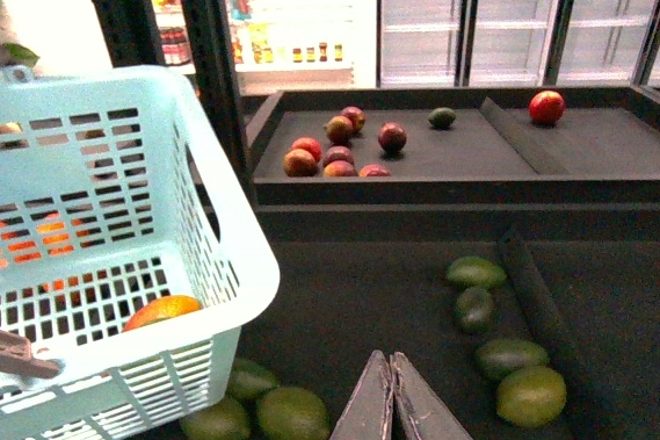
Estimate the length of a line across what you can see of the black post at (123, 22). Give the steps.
Real size: about 8.6 cm
Edge pixels: (102, 28), (153, 16)
Apparent size = sqrt((153 - 102)^2 + (28 - 16)^2) = 52 px
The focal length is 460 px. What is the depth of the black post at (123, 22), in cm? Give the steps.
Distance = focal length * real size / apparent size = 460 * 8.6 / 52 = 76.1 cm
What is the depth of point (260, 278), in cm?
26.6
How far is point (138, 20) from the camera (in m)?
0.790
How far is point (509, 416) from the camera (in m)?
0.534
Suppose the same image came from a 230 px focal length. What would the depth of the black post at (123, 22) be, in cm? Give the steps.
Distance = focal length * real size / apparent size = 230 * 8.6 / 52 = 38.0 cm
